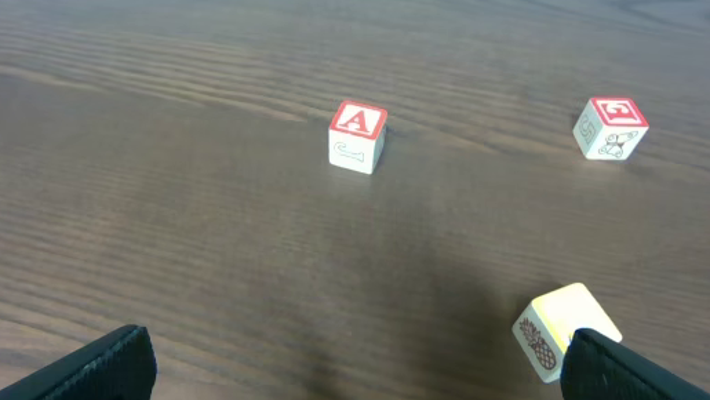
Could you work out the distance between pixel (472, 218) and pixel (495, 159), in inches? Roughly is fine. About 2 inches apart.
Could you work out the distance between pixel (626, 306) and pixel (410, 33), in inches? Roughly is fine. About 11 inches apart.
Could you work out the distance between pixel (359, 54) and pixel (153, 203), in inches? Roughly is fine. About 8 inches apart.
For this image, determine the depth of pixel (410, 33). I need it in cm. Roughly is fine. About 40 centimetres from the camera.
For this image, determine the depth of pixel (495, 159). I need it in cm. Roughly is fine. Approximately 30 centimetres.
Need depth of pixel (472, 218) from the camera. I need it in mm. The camera is 270 millimetres from pixel (472, 218).
